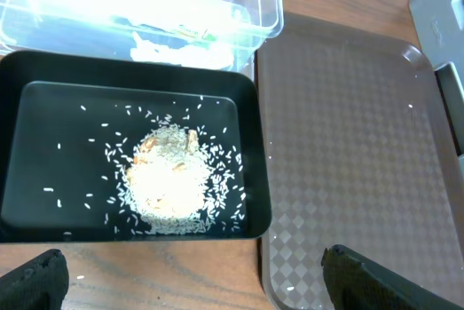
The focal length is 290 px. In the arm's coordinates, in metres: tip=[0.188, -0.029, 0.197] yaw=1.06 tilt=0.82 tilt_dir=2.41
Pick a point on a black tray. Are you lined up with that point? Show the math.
Black tray: at (47, 83)
Where the gripper would land, going straight down: (141, 262)
Gap right in the image ≈ -0.117 m
Gap up in the image ≈ 0.186 m
Image right, in the arm's axes = (cos(yaw), sin(yaw)) = (cos(1.06), sin(1.06)) = (0.489, 0.872)
Image up, in the arm's axes = (-sin(yaw), cos(yaw)) = (-0.872, 0.489)
Move = gap right × image right + gap up × image up = -0.117 × (0.489, 0.872) + 0.186 × (-0.872, 0.489) = (-0.219, -0.011) m
Goal = tip + move = (0.188, -0.029) + (-0.219, -0.011) = (-0.031, -0.040) m
Length of the move = √((-0.219)² + (-0.011)²) = 0.219 m
Lined up (within 0.02 m)? 0.219 ≥ 0.02, so no
